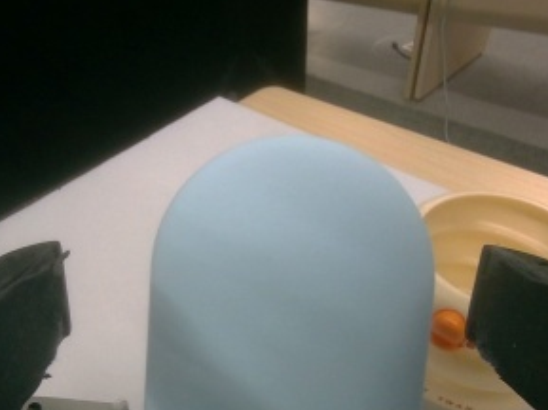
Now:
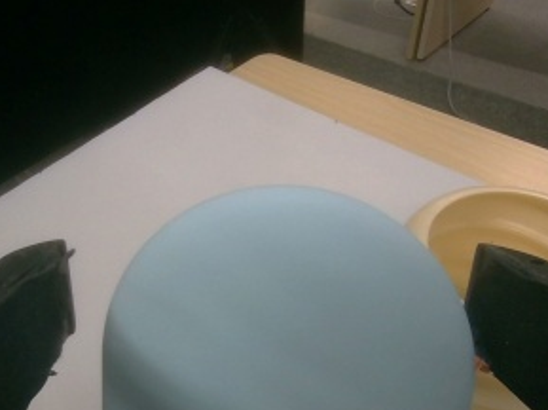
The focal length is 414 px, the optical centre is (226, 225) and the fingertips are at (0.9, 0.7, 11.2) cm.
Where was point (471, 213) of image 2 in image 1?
[459, 216]
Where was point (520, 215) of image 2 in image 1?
[502, 218]
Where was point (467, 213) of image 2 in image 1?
[455, 216]
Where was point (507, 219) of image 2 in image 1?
[491, 221]
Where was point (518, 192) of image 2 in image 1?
[500, 196]
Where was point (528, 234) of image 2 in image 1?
[510, 235]
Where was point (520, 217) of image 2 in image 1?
[502, 219]
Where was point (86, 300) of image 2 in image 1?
[83, 305]
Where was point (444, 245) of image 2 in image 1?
[436, 246]
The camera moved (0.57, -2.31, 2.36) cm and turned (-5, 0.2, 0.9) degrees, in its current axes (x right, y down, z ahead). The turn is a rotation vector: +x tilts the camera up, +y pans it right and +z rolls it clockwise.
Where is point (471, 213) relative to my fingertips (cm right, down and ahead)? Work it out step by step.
Same point in image 1: (459, 216)
Lens distortion: small
Without the rotation = (459, 216) rotated by (5, -0.2, -0.9) degrees = (458, 176)
Parallax in y = 176 - 213 = -37 px
Pixels from centre = 176 - 225 = -49 px
Depth = (focal length * move down - pixels from centre * move ahead) / parallax = (414 * (-2.31) - (-49) * 2.36) / (-37) = (-956.34 - (-115.64)) / (-37) = -840.7 / (-37) = 22.7 cm
Right of the camera = (x - centre x) * depth / focal length = (471 - 226) * 22.7 / 414 = 13.4 cm
Down from the camera = (y - centre y) * depth / focal length = (213 - 225) * 22.7 / 414 = -0.7 cm
From the fingertips = (right, down, depth) - fingertips = (13.4, -0.7, 22.7) - (0.9, 0.7, 11.2) = (12.5, -1.4, 11.5) cm
Between the fingers? no
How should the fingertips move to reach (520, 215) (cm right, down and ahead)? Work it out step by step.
Same point in image 1: (502, 218)
Lens distortion: small
Without the rotation = (502, 218) rotated by (5, -0.2, -0.9) degrees = (501, 177)
Parallax in y = 177 - 215 = -38 px
Pixels from centre = 177 - 225 = -48 px
Depth = (focal length * move down - pixels from centre * move ahead) / parallax = (414 * (-2.31) - (-48) * 2.36) / (-38) = (-956.34 - (-113.28)) / (-38) = -843.06 / (-38) = 22.2 cm
Right of the camera = (x - centre x) * depth / focal length = (520 - 226) * 22.2 / 414 = 15.8 cm
Down from the camera = (y - centre y) * depth / focal length = (215 - 225) * 22.2 / 414 = -0.5 cm
From the fingertips = (right, down, depth) - fingertips = (15.8, -0.5, 22.2) - (0.9, 0.7, 11.2) = (14.9, -1.2, 11.0) cm
Between the fingers? no
